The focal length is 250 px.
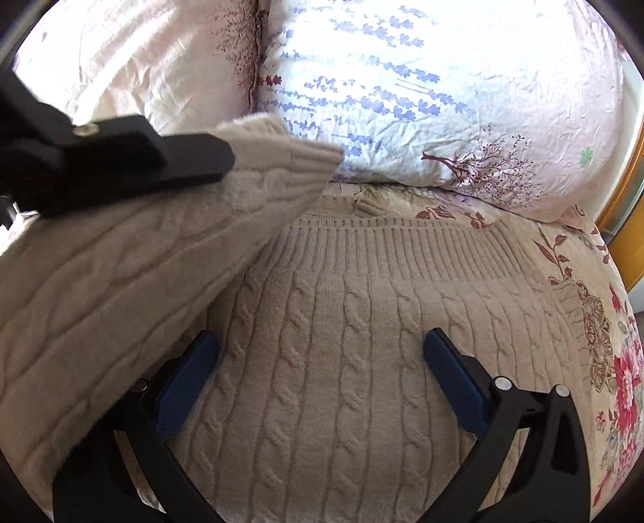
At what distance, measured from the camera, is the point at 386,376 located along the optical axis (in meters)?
0.096

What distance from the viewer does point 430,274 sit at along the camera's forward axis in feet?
0.466

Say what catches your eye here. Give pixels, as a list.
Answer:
- floral bedspread [604,342]
- cream cable-knit sweater [342,362]

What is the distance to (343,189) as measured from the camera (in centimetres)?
19.8

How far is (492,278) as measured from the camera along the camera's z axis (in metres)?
0.141

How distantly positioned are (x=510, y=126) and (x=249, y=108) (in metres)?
0.204

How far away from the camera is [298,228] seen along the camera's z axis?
0.552ft

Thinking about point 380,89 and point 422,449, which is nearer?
point 422,449

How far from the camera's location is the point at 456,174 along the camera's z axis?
177 millimetres

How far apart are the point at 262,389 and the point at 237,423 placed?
0.062 feet

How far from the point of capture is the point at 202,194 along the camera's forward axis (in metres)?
0.061

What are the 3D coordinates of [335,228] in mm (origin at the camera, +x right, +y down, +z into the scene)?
(10, -22, 169)

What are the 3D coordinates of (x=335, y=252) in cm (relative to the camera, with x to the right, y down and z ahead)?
(0.9, -0.5, 15.1)

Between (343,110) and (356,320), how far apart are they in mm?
139

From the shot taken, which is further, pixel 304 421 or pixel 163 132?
pixel 163 132

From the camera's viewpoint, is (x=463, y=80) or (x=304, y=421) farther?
(x=463, y=80)

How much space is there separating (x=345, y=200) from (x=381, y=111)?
75mm

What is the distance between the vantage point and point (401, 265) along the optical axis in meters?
0.146
